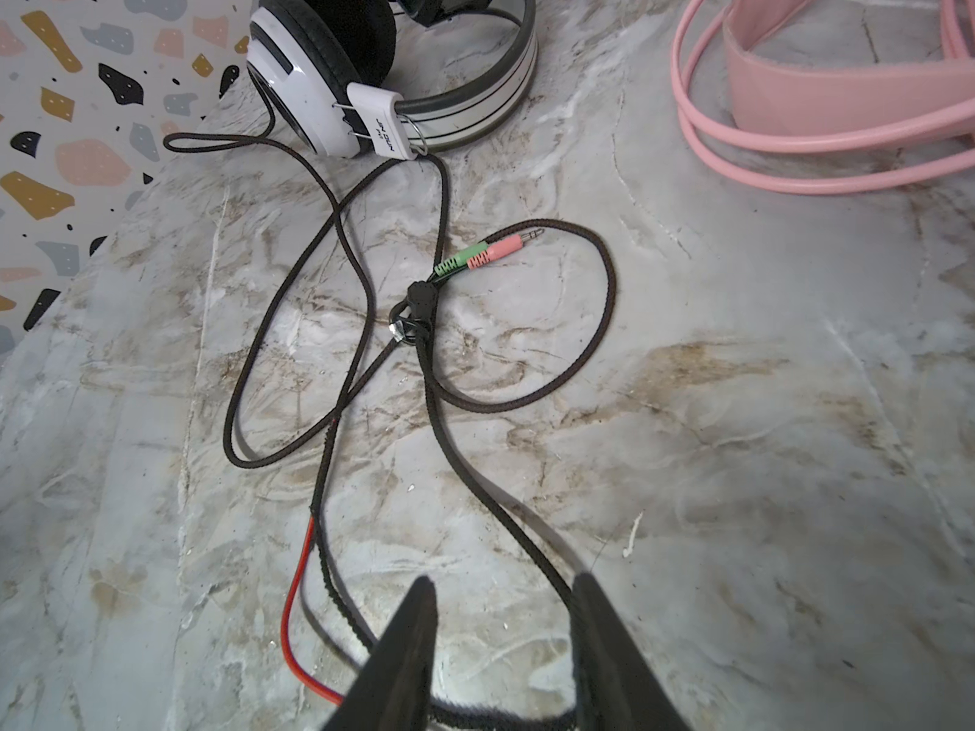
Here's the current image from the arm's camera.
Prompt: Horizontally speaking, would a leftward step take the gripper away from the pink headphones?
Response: yes

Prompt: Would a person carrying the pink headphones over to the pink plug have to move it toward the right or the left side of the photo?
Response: left

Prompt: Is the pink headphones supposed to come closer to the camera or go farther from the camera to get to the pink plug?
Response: farther

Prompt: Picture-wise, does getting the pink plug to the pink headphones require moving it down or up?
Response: up

